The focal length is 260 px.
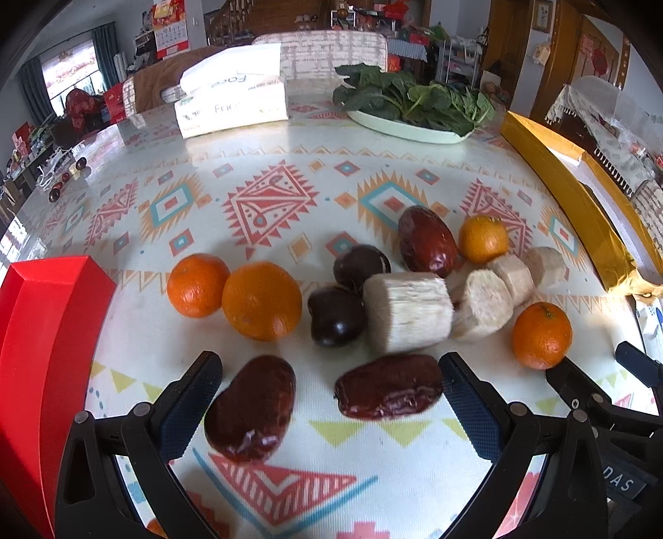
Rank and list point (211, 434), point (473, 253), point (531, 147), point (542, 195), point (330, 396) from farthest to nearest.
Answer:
point (531, 147) > point (542, 195) > point (473, 253) > point (330, 396) > point (211, 434)

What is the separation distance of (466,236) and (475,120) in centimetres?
21.5

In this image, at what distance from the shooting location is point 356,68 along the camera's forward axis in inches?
10.30

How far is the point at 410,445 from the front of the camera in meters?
0.092

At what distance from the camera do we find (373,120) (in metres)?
0.229

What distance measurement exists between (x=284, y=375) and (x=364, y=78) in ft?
1.086

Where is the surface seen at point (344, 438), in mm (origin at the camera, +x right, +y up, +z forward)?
(6, -68, 95)

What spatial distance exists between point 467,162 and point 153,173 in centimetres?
34.2

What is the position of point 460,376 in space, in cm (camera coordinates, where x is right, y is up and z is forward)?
(4.8, -3.6, 8.0)

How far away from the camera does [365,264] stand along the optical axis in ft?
0.388

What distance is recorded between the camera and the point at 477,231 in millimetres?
127

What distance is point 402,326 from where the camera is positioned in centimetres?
9.0

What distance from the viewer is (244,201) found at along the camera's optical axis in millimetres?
177

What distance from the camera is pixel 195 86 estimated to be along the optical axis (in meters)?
0.217

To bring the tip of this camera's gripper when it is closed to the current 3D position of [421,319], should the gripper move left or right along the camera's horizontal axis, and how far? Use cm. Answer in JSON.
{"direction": "right", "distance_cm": 3.4}

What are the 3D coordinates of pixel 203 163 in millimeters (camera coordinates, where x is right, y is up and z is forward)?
(-128, 116, 215)

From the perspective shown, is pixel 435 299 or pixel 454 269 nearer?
pixel 435 299

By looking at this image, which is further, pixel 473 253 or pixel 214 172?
pixel 214 172

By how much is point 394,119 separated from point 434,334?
0.237 meters

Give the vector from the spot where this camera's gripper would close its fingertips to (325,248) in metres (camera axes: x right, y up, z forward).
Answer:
(-0.003, 0.054, 0.021)

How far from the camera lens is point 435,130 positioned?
0.703 feet

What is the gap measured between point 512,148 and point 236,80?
383 mm

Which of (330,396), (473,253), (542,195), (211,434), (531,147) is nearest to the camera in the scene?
(211,434)

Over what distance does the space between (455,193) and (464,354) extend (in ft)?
0.449

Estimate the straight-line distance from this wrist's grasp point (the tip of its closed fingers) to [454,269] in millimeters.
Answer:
87

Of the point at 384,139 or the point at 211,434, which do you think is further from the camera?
the point at 384,139

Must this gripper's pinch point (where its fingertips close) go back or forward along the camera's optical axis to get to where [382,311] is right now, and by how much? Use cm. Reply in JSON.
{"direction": "back", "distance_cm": 3.4}
